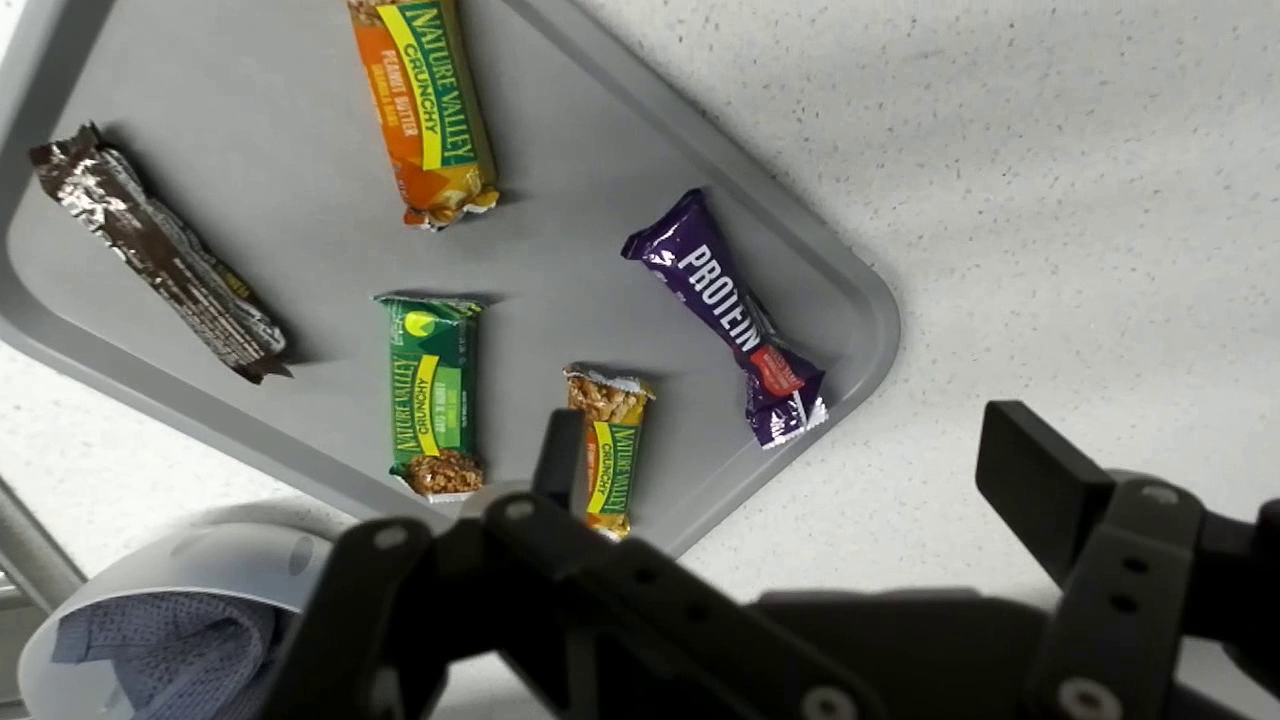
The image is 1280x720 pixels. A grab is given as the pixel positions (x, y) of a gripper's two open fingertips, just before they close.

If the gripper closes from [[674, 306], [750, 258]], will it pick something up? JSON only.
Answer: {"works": true}

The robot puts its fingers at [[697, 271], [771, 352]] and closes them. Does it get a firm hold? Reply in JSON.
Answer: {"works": false, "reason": "too_narrow"}

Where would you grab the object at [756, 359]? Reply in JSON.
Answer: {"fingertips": [[700, 333], [768, 290]]}

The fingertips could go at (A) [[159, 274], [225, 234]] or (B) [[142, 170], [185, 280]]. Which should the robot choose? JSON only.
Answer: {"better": "A", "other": "too_narrow"}

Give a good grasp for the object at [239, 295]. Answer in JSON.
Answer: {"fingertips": [[139, 287], [254, 234]]}

